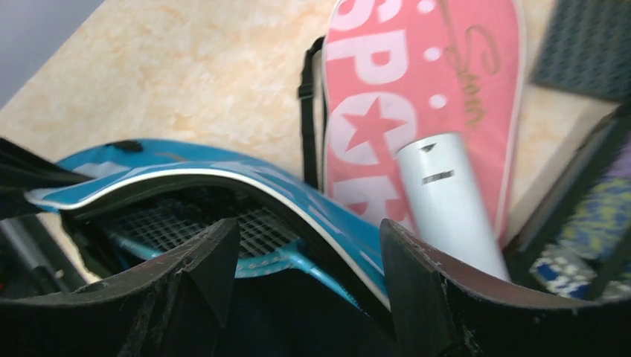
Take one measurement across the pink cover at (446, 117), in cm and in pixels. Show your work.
Physical size ≈ 20.6 cm
Edge pixels: (330, 117), (516, 117)
Size in pixels = 516 − 330 = 186 px
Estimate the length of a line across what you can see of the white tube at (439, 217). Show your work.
Physical size ≈ 6.1 cm
Edge pixels: (416, 226), (483, 203)
Size in pixels = √((483 − 416)² + (226 − 203)²) = 71 px
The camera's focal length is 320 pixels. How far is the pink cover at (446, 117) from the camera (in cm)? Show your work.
Depth = focal length × physical size / size in pixels = 320 × 20.6 / 186 = 35.4 cm
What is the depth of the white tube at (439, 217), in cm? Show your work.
Depth = focal length × physical size / size in pixels = 320 × 6.1 / 71 = 27.5 cm
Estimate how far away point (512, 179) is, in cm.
34.6
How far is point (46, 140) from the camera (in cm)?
51.6
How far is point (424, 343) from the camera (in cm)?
8.9
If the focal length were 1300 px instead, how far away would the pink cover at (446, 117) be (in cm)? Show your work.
Depth = focal length × physical size / size in pixels = 1300 × 20.6 / 186 = 144.0 cm
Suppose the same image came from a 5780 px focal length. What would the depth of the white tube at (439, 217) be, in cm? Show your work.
Depth = focal length × physical size / size in pixels = 5780 × 6.1 / 71 = 496.6 cm
